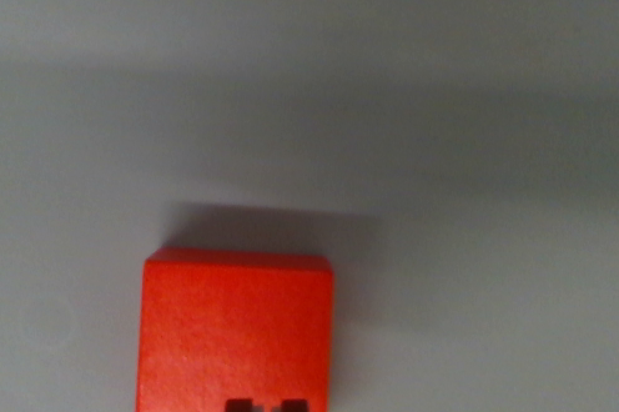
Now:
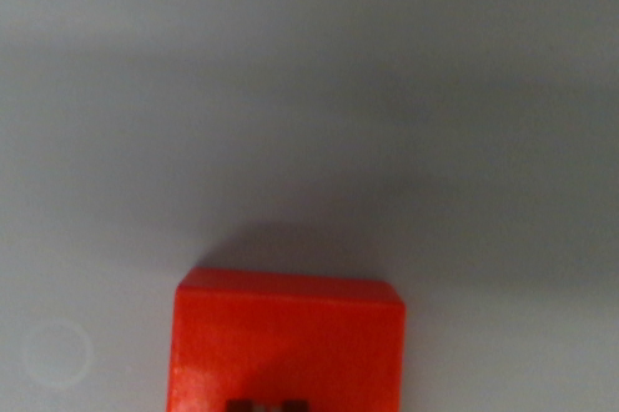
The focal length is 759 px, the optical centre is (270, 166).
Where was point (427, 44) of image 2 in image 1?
[351, 56]
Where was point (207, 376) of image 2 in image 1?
[171, 334]
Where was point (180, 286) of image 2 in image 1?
[148, 261]
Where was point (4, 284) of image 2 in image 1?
[0, 264]
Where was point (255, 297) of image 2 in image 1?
[209, 269]
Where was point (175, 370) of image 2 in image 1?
[144, 329]
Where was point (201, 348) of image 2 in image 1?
[165, 312]
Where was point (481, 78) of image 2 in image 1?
[396, 83]
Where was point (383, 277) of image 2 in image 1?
[319, 251]
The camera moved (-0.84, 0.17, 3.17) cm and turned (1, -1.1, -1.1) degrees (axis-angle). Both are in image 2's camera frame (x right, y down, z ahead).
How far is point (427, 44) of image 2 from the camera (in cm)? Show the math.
Match in image 1: (351, 56)
Lens distortion: small
With the camera's turn undone = (351, 56) rotated by (-1, 1.1, 1.1) degrees = (368, 71)
Disparity in x = 368 - 427 = -59 px
Pixels from centre = 368 - 270 = 98 px
Depth = (focal length * move right - pixels from centre * move ahead) / disparity = (759 * (-0.84) - 98 * 3.17) / (-59) = (-637.56 - 310.66) / (-59) = -948.22 / (-59) = 16.1 cm
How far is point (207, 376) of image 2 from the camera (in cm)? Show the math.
Match in image 1: (171, 334)
Lens distortion: small
With the camera's turn undone = (171, 334) rotated by (-1, 1.1, 1.1) degrees = (182, 346)
Disparity in y = 346 - 376 = -30 px
Pixels from centre = 346 - 166 = 180 px
Depth = (focal length * move down - pixels from centre * move ahead) / disparity = (759 * 0.17 - 180 * 3.17) / (-30) = (129.03 - 570.6) / (-30) = -441.57 / (-30) = 14.7 cm
